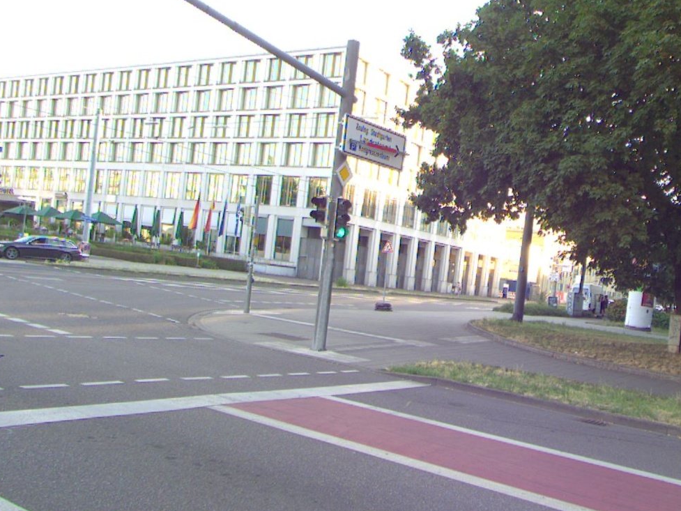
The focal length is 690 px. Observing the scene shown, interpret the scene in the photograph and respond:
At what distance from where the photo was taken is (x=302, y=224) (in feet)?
237

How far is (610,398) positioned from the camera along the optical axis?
11.1 metres

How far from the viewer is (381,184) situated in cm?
7558

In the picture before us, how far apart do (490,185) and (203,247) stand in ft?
207

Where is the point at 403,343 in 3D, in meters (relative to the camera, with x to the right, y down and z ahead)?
(1.61, 2.16, 17.51)

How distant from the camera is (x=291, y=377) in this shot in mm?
10867

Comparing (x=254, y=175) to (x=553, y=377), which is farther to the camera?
(x=254, y=175)

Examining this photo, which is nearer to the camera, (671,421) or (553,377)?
(671,421)

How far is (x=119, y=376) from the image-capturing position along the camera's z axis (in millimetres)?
9159

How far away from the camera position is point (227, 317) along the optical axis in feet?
65.9

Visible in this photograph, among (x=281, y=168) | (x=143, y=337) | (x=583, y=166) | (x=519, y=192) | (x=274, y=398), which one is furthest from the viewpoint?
(x=281, y=168)

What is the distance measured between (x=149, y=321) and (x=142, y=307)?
9.09 ft

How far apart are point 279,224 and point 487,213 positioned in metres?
57.1

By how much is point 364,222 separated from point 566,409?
63.9 meters

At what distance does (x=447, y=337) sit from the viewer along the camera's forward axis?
65.4 ft

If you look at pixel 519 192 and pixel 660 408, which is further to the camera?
pixel 519 192

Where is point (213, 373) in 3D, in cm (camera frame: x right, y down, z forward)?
(-184, 169, 1046)

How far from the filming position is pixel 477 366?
1430 cm

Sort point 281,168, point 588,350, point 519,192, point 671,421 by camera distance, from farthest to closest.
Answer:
point 281,168
point 588,350
point 519,192
point 671,421

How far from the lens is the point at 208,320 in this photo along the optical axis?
19.1 meters

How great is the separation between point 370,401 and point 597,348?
445 inches

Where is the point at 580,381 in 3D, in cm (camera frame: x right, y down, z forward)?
(487, 246, 1338)

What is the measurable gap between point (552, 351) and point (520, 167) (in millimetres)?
5008
